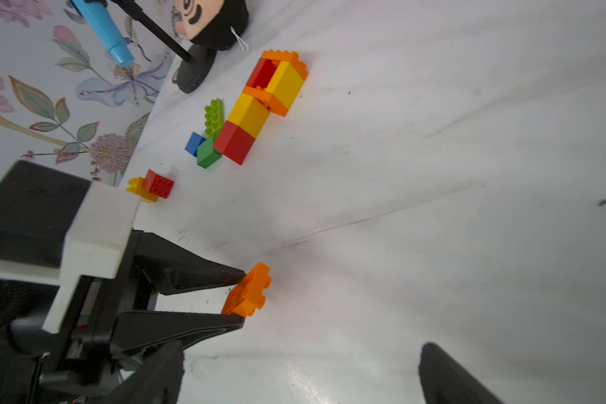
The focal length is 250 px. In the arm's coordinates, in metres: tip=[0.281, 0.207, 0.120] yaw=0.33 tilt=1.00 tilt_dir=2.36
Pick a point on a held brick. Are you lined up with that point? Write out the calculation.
Held brick: at (248, 291)
Spot straight below the gripper: (389, 348)
Offset right in the image ≈ -0.070 m
Offset up in the image ≈ 0.033 m
Image right, in the arm's axes = (cos(yaw), sin(yaw)) = (cos(0.33), sin(0.33)) = (0.946, 0.324)
Image up, in the arm's axes = (-sin(yaw), cos(yaw)) = (-0.324, 0.946)
Move = offset right × image right + offset up × image up = -0.070 × (0.946, 0.324) + 0.033 × (-0.324, 0.946) = (-0.077, 0.009) m
New position = tip + move = (0.281, 0.207) + (-0.077, 0.009) = (0.204, 0.216) m
Distance to move = √((-0.077)² + 0.009²) = 0.078 m
Lined up (within 0.02 m)? 0.078 ≥ 0.02, so no
